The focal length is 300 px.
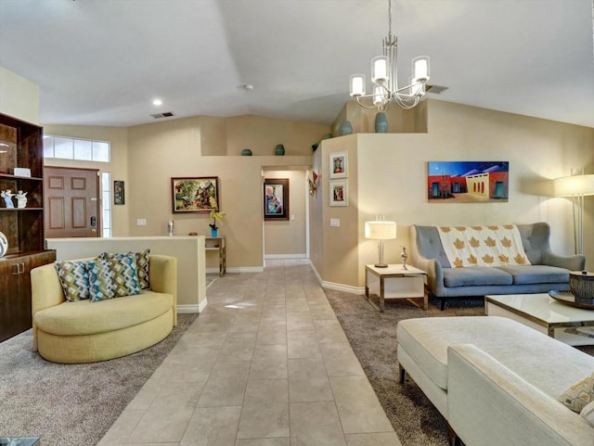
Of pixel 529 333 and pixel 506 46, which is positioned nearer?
pixel 529 333

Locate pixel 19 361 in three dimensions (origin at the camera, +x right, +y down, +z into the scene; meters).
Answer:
(-2.35, 1.17, 2.58)

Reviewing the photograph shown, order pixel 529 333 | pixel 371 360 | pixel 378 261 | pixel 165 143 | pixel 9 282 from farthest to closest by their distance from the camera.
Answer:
pixel 165 143 > pixel 378 261 > pixel 9 282 > pixel 371 360 > pixel 529 333

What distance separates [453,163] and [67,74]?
17.6 feet

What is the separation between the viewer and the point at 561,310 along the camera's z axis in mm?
2568

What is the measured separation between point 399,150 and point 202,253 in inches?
128

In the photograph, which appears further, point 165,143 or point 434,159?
point 165,143

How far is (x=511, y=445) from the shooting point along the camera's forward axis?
1041mm

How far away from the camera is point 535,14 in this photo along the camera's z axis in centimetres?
267

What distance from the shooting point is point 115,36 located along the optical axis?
3.12m

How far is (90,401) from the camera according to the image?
2.01 meters

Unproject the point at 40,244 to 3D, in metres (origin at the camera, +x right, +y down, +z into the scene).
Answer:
(-3.02, 0.25, 3.59)

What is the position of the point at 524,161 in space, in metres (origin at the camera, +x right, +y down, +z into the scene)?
(3.58, -0.96, 4.79)

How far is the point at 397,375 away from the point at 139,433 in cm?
172

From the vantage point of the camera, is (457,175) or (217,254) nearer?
(457,175)

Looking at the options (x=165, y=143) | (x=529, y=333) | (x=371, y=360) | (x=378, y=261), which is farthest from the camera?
(x=165, y=143)

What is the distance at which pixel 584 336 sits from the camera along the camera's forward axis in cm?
255

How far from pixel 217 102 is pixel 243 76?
121cm

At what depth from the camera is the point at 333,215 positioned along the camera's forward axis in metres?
4.94

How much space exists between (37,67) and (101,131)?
8.73 feet

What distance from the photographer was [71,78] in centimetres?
382

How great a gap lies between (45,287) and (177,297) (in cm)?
136

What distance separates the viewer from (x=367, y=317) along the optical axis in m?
3.56
